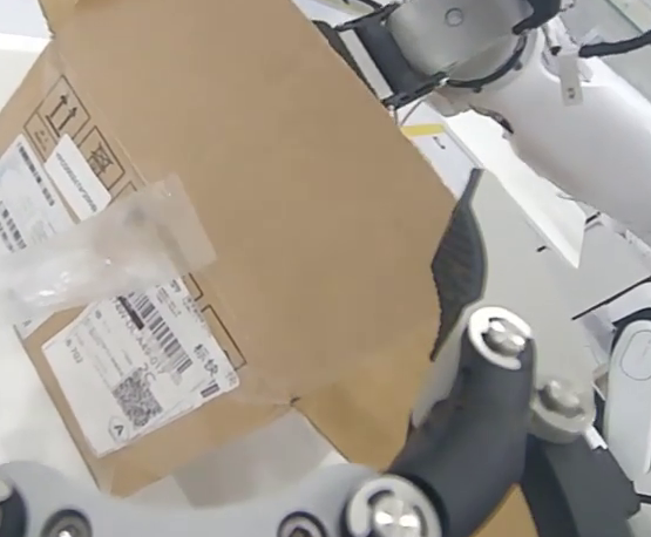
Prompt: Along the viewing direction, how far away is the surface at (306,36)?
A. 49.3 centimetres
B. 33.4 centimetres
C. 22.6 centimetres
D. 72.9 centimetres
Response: C

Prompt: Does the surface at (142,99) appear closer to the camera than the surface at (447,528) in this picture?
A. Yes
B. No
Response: B

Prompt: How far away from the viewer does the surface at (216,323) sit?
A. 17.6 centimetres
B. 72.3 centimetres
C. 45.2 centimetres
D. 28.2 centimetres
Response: D

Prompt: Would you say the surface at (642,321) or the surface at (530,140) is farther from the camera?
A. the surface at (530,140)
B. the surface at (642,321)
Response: B

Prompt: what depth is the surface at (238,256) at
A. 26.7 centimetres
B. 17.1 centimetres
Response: A

